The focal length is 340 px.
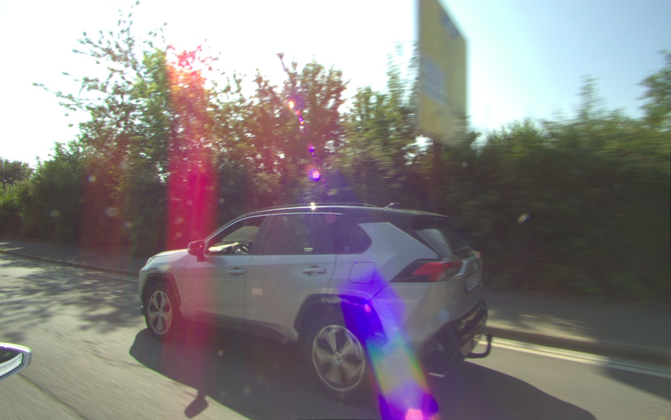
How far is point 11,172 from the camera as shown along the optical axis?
30.1 m

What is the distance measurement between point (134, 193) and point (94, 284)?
14.4 feet

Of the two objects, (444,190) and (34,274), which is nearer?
(444,190)

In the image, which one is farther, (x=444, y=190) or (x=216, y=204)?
(x=216, y=204)

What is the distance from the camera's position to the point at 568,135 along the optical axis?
22.9ft

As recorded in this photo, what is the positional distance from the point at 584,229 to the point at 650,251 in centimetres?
99

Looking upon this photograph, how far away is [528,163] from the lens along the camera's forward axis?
6.98 m

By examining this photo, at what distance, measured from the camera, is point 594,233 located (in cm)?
620

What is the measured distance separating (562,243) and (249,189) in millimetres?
8660

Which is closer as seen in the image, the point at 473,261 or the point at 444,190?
the point at 473,261

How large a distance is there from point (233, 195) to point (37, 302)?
19.6 feet

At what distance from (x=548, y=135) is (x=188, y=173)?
1071 centimetres

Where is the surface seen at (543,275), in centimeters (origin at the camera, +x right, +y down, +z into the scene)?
(401, 109, 663)

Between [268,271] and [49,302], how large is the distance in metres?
5.63

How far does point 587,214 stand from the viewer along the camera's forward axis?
21.3 feet

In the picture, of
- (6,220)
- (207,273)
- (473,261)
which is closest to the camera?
(473,261)

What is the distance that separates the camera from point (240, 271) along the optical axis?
3.59 meters

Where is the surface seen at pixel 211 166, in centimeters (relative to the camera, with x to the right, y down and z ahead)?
(-420, -162, 1159)

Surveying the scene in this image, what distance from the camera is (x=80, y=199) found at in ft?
55.3

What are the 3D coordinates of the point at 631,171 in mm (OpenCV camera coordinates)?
(5248, -764, 6092)

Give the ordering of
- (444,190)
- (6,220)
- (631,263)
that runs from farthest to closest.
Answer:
(6,220), (444,190), (631,263)

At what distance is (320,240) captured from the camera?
3.31 meters

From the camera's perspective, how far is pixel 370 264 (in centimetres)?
279
